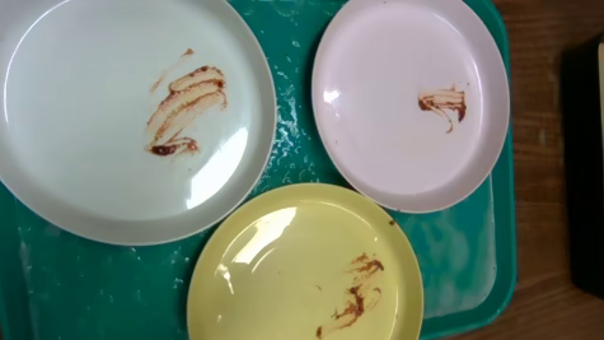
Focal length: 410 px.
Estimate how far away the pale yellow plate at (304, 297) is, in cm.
32.1
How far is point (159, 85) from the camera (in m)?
0.285
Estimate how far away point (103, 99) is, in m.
0.275
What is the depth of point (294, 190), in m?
0.307
